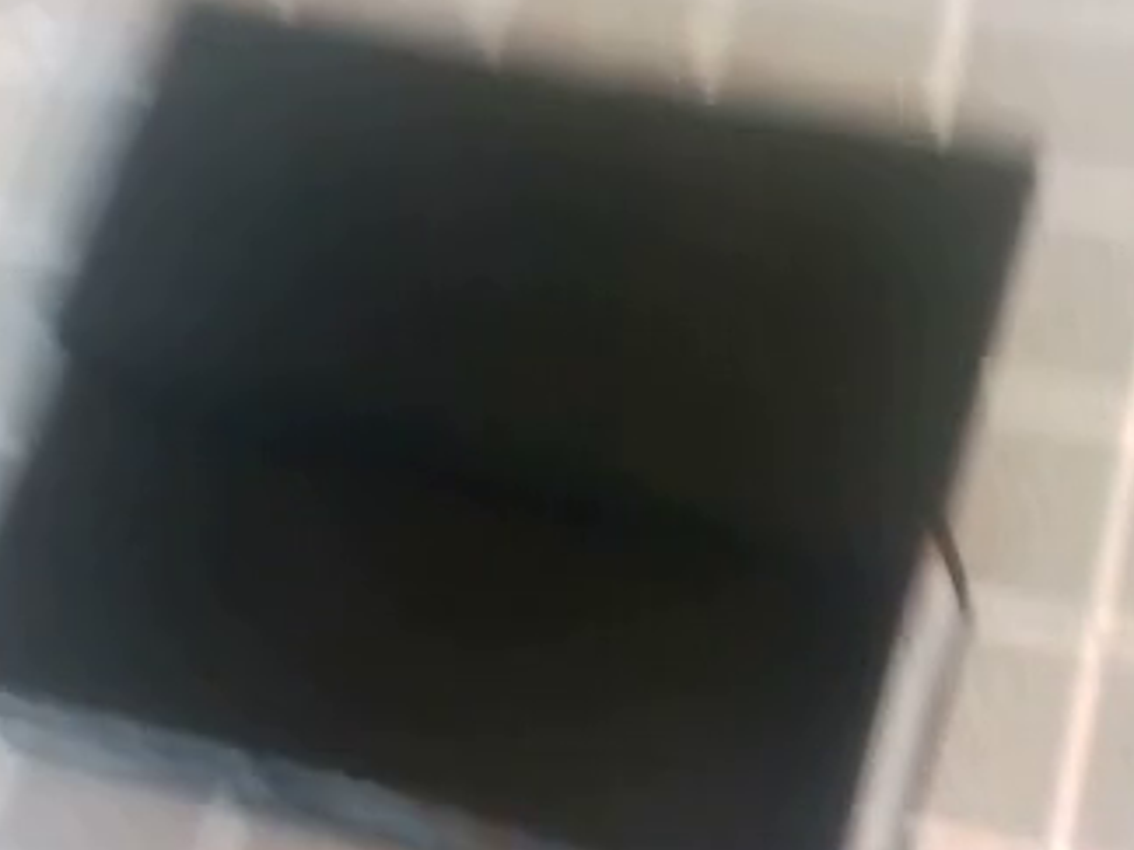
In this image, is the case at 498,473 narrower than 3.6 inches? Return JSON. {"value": false}
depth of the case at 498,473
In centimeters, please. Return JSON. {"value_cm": 35}
